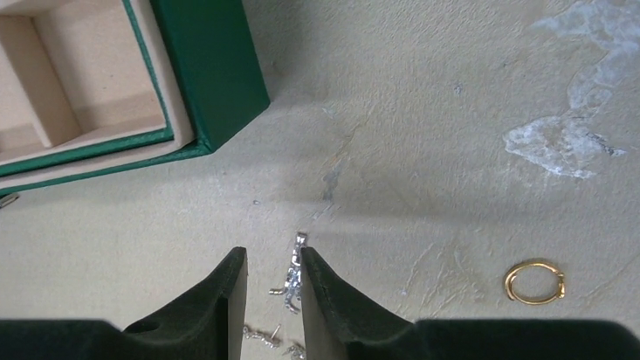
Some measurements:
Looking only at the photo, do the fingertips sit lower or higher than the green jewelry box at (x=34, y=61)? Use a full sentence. The fingertips are lower in the photo.
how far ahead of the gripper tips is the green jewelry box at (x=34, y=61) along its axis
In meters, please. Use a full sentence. In the gripper's forward direction, the gap from the tips to the green jewelry box at (x=34, y=61) measures 0.027 m.
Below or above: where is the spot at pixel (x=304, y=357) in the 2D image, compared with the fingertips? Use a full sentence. The spot at pixel (x=304, y=357) appears below the fingertips in the 2D image.
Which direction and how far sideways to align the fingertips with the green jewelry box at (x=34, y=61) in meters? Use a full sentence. The lateral offset of the green jewelry box at (x=34, y=61) from the gripper fingertips is 0.072 m to the left.
